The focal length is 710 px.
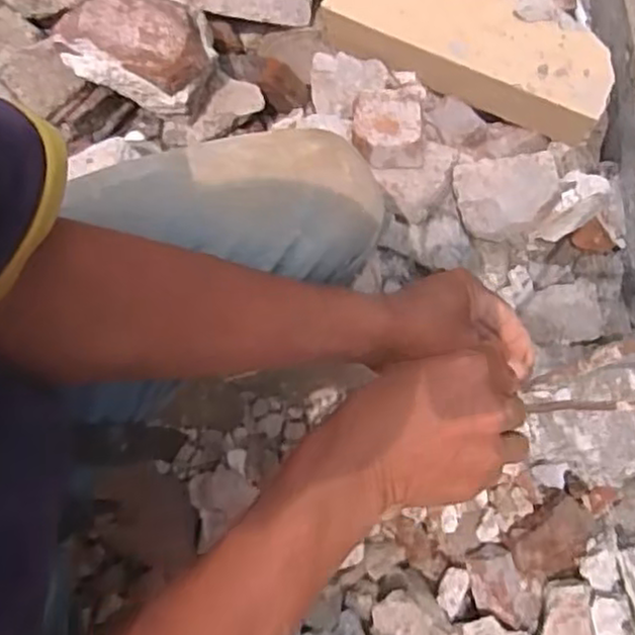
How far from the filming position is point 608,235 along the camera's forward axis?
0.785 metres

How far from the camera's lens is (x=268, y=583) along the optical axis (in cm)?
34.7

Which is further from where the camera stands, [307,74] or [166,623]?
[307,74]

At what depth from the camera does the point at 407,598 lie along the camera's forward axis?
650 mm

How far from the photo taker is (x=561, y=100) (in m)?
0.784

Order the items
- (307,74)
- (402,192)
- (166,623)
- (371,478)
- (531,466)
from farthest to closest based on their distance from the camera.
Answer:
(307,74) → (402,192) → (531,466) → (371,478) → (166,623)

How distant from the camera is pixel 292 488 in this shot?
36.4cm

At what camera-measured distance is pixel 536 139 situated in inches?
33.61

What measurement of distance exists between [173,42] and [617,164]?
21.63 inches

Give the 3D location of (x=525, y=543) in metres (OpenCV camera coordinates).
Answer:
(0.190, 0.197, 0.658)

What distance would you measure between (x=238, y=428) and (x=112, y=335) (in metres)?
0.371

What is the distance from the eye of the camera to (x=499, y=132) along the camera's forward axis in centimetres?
87.2

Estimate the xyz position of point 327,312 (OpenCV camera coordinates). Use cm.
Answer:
(0.8, -0.6, 42.9)

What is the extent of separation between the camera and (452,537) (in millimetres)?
691

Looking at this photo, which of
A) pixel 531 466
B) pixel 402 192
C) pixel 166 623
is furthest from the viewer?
pixel 402 192

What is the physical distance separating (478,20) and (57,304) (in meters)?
0.640

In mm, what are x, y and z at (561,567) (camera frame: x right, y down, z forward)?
(221, 218, 655)

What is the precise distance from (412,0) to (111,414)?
622 millimetres

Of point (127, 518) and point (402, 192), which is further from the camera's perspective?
point (402, 192)

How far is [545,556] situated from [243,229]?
0.421 meters

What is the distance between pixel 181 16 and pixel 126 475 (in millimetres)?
468

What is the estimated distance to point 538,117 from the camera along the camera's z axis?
824mm
